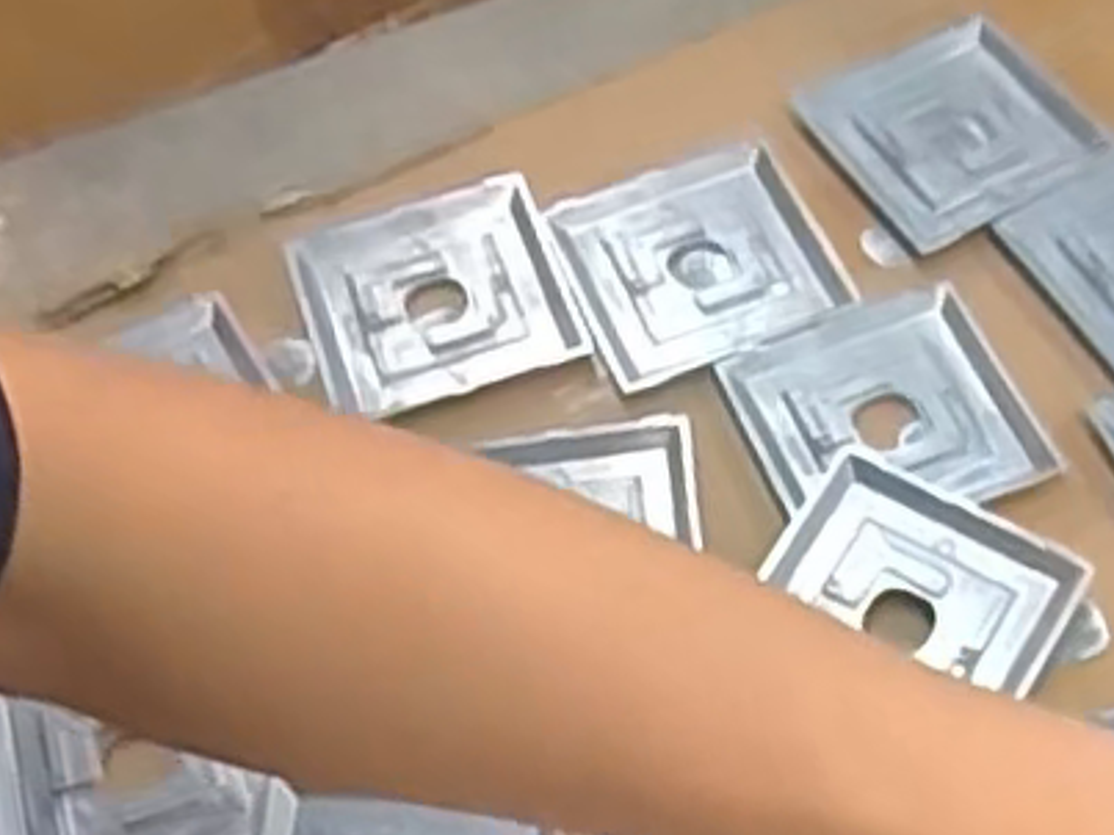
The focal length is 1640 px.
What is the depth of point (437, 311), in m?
0.582
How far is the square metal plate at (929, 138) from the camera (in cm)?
62.0
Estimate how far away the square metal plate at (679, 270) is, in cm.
59.2
